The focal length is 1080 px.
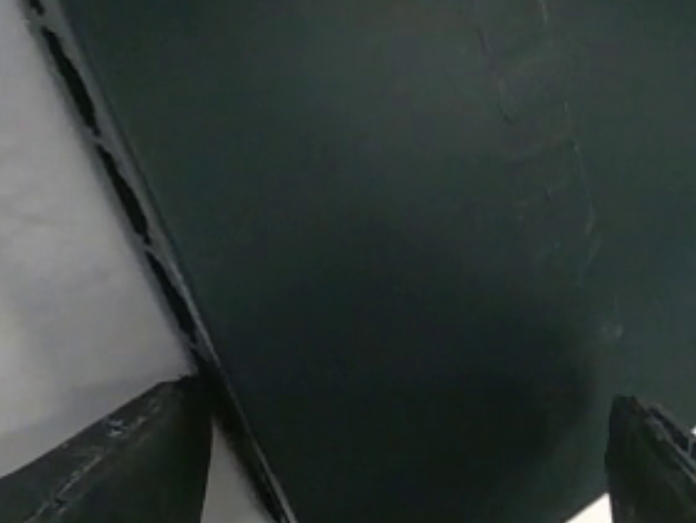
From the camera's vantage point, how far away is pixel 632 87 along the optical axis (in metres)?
0.144

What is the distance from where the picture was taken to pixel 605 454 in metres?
0.149

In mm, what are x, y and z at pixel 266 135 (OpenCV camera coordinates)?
(-9, -14, 121)

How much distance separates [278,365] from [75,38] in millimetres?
44

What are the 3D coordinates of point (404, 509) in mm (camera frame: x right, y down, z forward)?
(8, 33, 144)

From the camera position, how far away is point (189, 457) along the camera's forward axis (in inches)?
5.63

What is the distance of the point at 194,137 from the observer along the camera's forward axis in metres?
0.118

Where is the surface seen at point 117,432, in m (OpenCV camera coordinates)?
(-0.026, 0.019, 0.123)

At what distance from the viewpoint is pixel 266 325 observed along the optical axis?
127mm

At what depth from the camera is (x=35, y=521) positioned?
0.096 m

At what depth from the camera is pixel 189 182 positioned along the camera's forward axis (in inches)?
4.67

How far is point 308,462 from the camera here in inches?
5.32

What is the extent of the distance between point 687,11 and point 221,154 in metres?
0.070

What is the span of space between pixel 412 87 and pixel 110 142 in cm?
3.6

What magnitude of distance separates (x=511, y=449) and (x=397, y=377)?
0.024m

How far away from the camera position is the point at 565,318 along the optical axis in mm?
148
